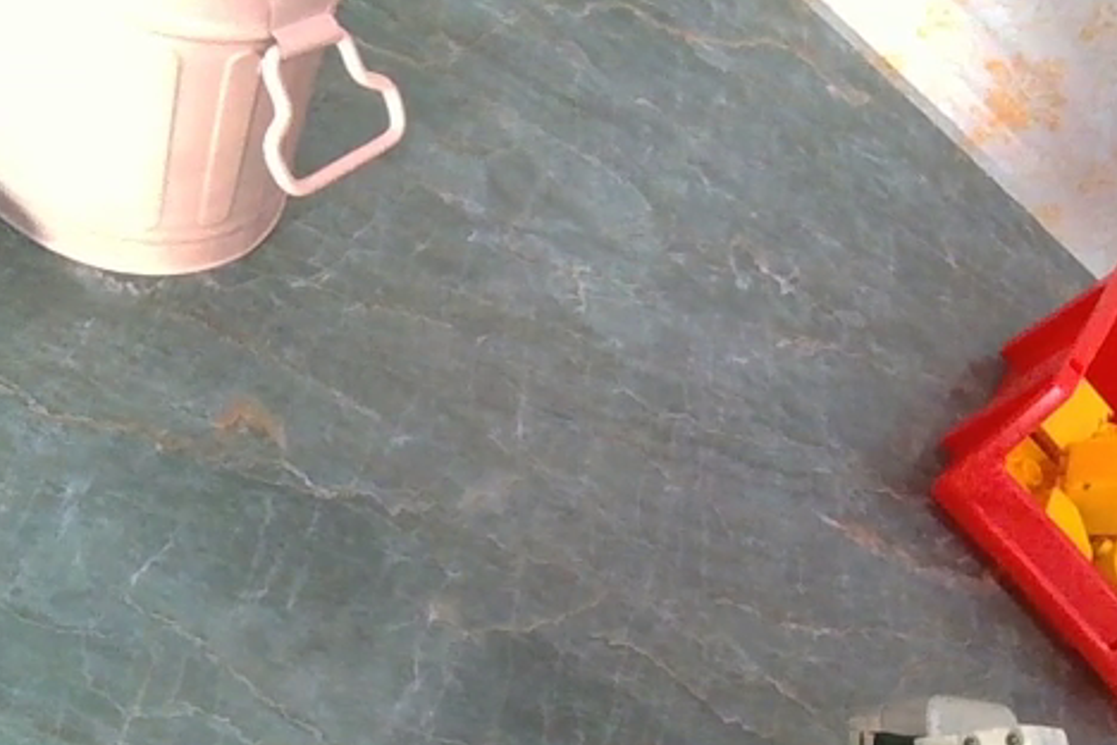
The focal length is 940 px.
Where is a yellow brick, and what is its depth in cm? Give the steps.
Position in the image: (1113, 476)
Endpoints: (1111, 438), (1111, 536)
Apparent size = 536 - 438 = 98 px
Physical size ≈ 4.7 cm
Depth = focal length * physical size / apparent size = 940 * 4.7 / 98 = 45.1 cm
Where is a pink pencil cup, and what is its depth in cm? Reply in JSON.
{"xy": [127, 89], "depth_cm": 21.9}
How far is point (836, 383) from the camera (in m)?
0.43
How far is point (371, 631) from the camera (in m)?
0.28
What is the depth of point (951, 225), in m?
0.54
